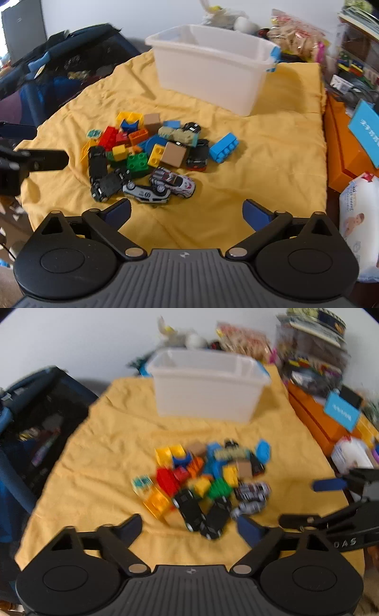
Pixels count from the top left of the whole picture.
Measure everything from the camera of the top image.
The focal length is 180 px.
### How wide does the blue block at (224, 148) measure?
Looks like 1.0 in.

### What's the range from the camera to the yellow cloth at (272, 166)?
Its depth is about 10.1 in.

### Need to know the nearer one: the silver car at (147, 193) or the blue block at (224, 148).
Should be the silver car.

